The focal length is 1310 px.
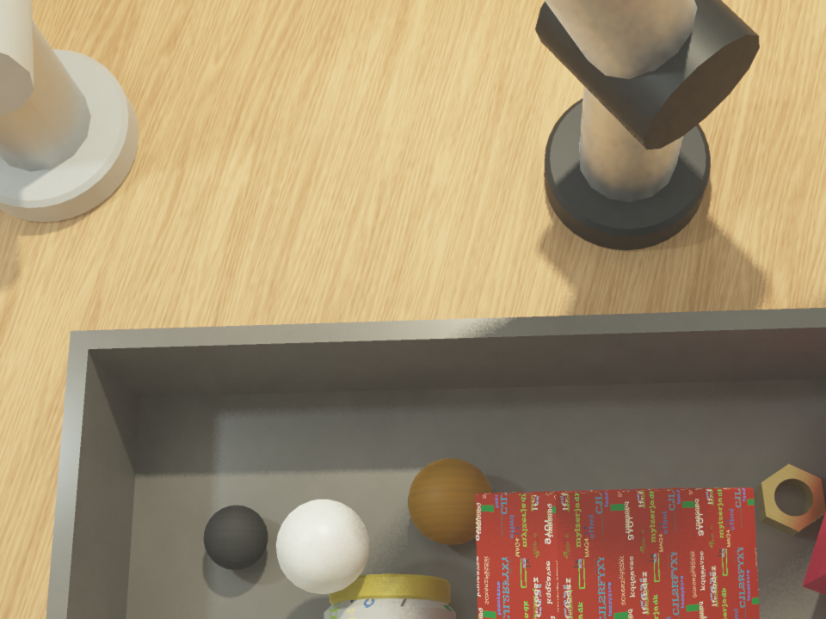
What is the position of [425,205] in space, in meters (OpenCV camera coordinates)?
(0.009, -0.077, 0.969)

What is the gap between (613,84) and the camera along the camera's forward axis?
2.460ft

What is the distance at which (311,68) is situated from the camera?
3.330 ft

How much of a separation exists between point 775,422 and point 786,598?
11.8cm

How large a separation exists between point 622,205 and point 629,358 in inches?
4.94

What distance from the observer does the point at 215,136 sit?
100.3cm

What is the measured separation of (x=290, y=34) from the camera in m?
1.026

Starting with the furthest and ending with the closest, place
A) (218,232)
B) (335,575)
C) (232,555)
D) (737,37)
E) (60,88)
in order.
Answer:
(218,232), (60,88), (232,555), (335,575), (737,37)

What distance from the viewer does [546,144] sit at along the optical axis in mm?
943

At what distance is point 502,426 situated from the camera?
907 mm

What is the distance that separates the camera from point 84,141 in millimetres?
972

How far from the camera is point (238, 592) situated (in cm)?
88.6

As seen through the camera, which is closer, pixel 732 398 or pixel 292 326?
pixel 292 326

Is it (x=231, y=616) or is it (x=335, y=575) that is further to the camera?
(x=231, y=616)

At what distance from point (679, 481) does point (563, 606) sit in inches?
10.59

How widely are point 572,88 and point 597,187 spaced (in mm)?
110

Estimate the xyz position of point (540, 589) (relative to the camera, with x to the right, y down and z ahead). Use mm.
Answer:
(63, 139, 648)
